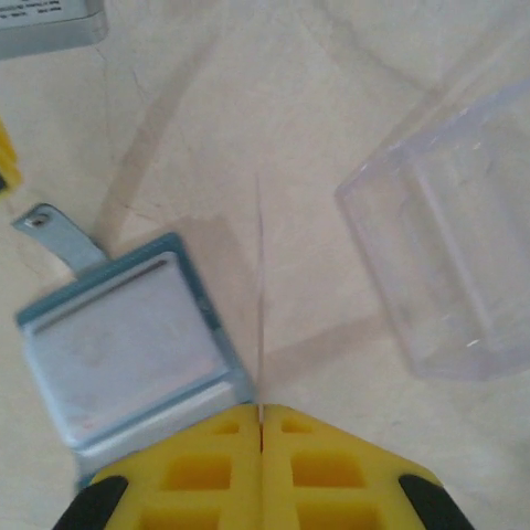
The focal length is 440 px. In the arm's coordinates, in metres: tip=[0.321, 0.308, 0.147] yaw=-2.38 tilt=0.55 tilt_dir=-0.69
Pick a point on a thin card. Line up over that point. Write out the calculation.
Thin card: at (260, 298)
Spot straight below the gripper: (279, 355)
Gap right in the image ≈ -0.009 m
Gap up in the image ≈ 0.029 m
Image right, in the arm's axes = (cos(yaw), sin(yaw)) = (cos(-2.38), sin(-2.38)) = (-0.724, -0.690)
Image up, in the arm's axes = (-sin(yaw), cos(yaw)) = (0.690, -0.724)
Move = gap right · image right + gap up · image up = -0.009 · (-0.724, -0.690) + 0.029 · (0.690, -0.724) = (0.027, -0.015) m
Goal = tip + move = (0.321, 0.308) + (0.027, -0.015) = (0.348, 0.293) m
Length of the move = √(0.027² + (-0.015)²) = 0.031 m
Lined up to begin with (within 0.02 m)? 0.031 ≥ 0.02, so no
